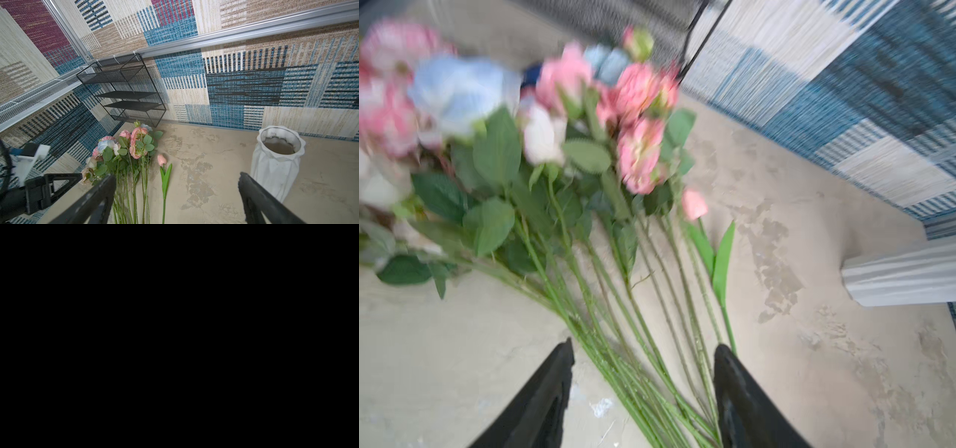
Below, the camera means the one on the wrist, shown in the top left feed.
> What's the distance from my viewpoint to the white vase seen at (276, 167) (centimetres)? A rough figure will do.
23 cm
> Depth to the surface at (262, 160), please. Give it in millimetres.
248 mm
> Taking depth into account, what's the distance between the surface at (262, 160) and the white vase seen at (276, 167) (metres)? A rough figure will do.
0.02 m
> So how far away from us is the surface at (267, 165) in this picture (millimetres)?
242 mm
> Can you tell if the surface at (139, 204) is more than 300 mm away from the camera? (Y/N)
Y
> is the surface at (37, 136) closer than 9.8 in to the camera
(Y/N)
N
